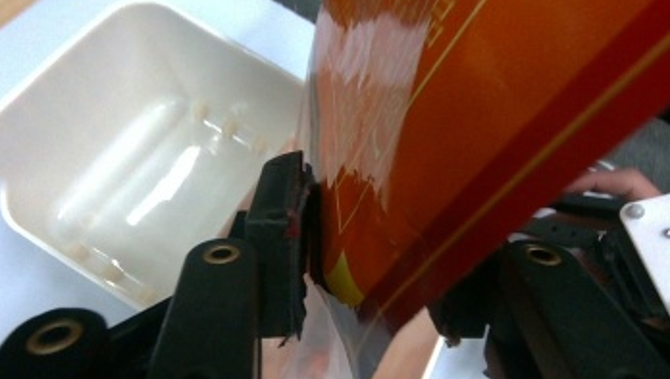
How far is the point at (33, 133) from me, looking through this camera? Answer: ~214 millimeters
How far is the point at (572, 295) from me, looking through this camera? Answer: ~65 millimeters
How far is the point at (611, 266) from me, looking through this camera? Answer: ~229 millimeters
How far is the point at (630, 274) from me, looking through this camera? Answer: ~215 millimeters
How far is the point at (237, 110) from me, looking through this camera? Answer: ~292 millimeters
